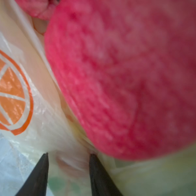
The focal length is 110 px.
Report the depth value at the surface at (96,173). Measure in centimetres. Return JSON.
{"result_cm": 7.4}
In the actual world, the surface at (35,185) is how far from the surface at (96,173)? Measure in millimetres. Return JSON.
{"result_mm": 38}
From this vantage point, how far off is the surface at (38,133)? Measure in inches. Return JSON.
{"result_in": 3.8}
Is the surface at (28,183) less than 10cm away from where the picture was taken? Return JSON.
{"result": true}
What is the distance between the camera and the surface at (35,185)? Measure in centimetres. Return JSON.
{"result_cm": 5.6}
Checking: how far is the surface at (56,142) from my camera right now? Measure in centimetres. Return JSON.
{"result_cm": 10.1}
